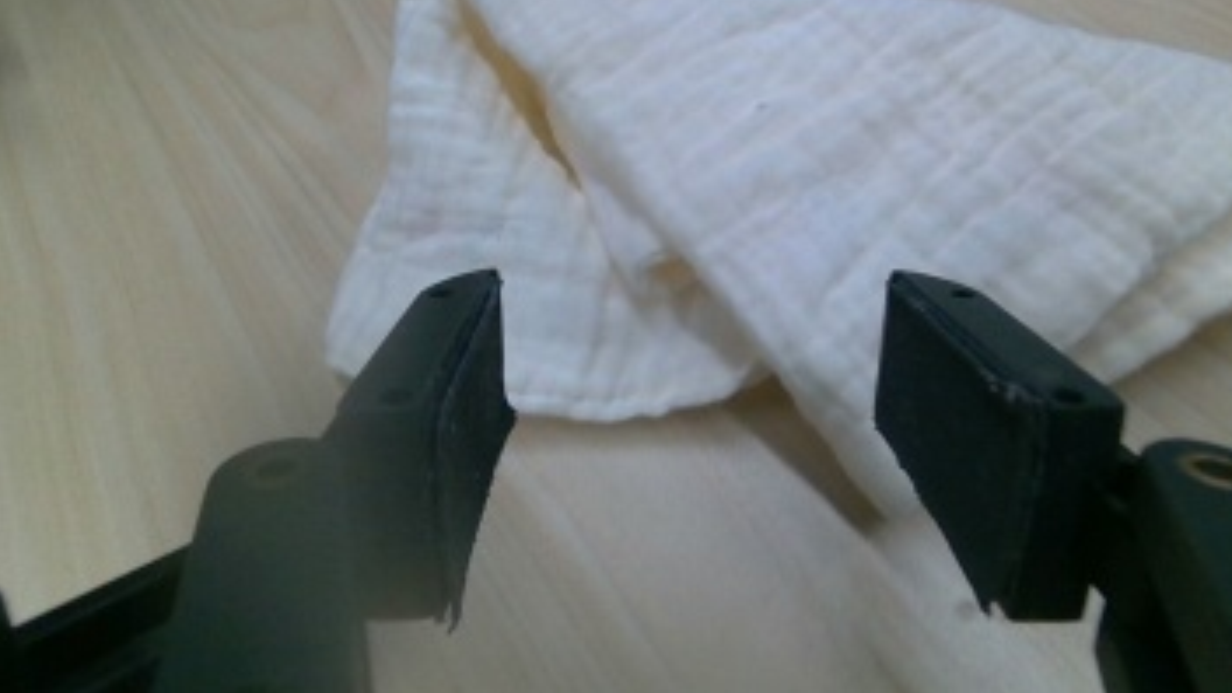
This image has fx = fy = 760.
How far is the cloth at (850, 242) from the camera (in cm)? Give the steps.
Actual size ≈ 17.7 cm
Edge pixels: (391, 150), (1214, 316)
Size in pixels = √((1214 - 391)² + (316 - 150)²) = 840 px
Distance from the camera = focal length × actual size / size in pixels = 760 × 17.7 / 840 = 16.0 cm
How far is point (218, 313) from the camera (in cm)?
20.7
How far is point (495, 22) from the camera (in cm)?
17.8
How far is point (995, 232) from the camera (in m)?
0.142
